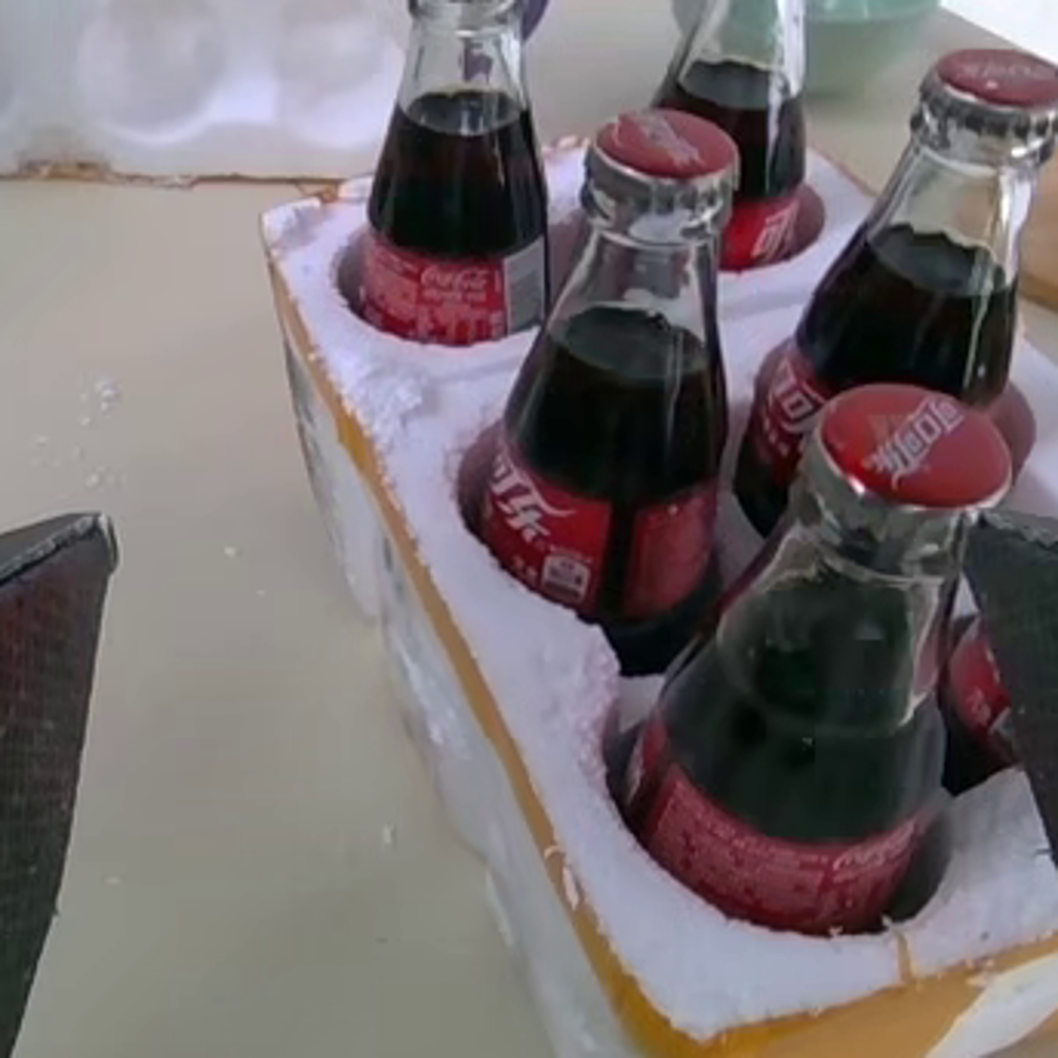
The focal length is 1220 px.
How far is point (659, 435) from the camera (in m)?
0.238
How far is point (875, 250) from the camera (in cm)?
25.5
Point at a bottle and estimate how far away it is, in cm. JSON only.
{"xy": [914, 306], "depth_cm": 25.1}
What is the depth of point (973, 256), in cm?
24.5
